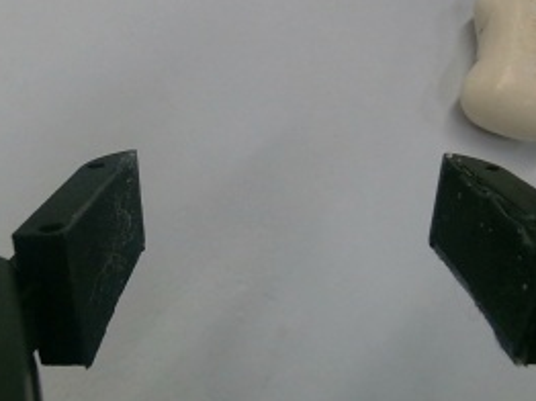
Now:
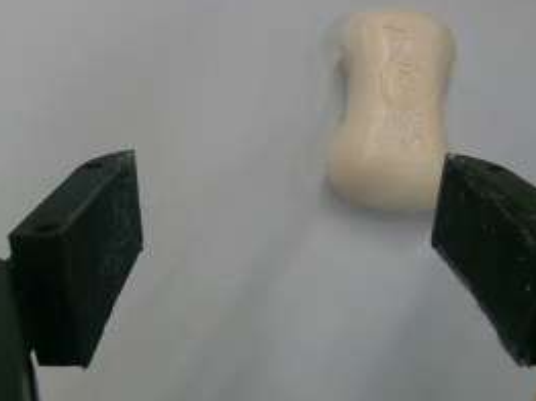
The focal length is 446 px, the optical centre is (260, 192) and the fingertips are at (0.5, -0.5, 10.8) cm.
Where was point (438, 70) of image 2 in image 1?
out of view
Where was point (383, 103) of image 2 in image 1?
[519, 46]
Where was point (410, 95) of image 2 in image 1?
out of view
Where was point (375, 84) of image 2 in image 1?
[512, 32]
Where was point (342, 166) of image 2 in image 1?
[480, 90]
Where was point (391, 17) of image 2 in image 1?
out of view
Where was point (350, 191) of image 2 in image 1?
[484, 111]
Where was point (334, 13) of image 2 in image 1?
out of view
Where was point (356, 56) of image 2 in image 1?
[494, 12]
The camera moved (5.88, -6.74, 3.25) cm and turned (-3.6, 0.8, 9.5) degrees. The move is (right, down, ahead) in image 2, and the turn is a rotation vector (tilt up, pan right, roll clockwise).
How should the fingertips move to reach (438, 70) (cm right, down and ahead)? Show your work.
In image 1: out of view, so can't triangulate
Depth by eye ≈ 18.5 cm
Right of the camera = (x - centre x) × depth / focal length = (438 - 260) × 18.5 / 446 = 7.4 cm
Down from the camera = (y - centre y) × depth / focal length = (70 - 192) × 18.5 / 446 = -5.1 cm
Offset = (right, down, depth) - fingertips = (7.4, -5.1, 18.5) - (0.5, -0.5, 10.8) = (6.9, -4.6, 7.7) cm
Between the fingers? no
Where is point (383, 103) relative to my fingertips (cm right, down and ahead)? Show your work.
In image 1: (519, 46)
Lens distortion: small
Corrected for the turn = (519, 46) rotated by (3.6, -0.8, -9.5) degrees = (487, -26)
Shift in y = -26 - 103 = -129 px
Pixels from centre = -26 - 192 = -218 px
Depth = (focal length × move down - pixels from centre × move ahead) / shift = (446 × (-6.74) - (-218) × 3.25) / (-129) = (-3006.04 - (-708.5)) / (-129) = -2297.54 / (-129) = 17.8 cm
Right of the camera = (x - centre x) × depth / focal length = (383 - 260) × 17.8 / 446 = 4.9 cm
Down from the camera = (y - centre y) × depth / focal length = (103 - 192) × 17.8 / 446 = -3.6 cm
Offset = (right, down, depth) - fingertips = (4.9, -3.6, 17.8) - (0.5, -0.5, 10.8) = (4.4, -3.1, 7.0) cm
Between the fingers? no
